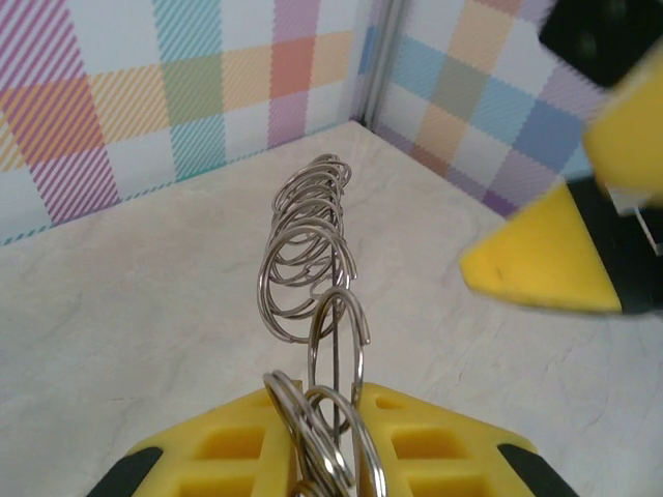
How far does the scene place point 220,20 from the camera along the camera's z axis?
52.0 centimetres

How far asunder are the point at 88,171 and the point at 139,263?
143mm

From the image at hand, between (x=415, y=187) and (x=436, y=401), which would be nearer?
(x=436, y=401)

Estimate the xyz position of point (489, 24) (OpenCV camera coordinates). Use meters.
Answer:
(0.256, -0.352, 0.628)

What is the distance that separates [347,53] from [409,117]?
0.17 m

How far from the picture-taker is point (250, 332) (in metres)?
0.45

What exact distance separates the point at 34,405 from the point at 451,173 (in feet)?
2.37

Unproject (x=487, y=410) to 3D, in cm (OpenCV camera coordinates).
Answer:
(16.9, 16.8, 42.3)

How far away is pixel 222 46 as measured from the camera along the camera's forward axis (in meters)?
0.54

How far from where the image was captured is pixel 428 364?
0.45m

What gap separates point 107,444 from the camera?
347 millimetres

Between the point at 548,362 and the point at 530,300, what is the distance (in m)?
0.38

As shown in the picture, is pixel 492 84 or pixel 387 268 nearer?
pixel 387 268

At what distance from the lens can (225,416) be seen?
74 millimetres

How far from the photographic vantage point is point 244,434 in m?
0.07

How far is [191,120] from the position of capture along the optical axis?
579mm

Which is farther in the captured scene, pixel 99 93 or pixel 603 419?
pixel 99 93
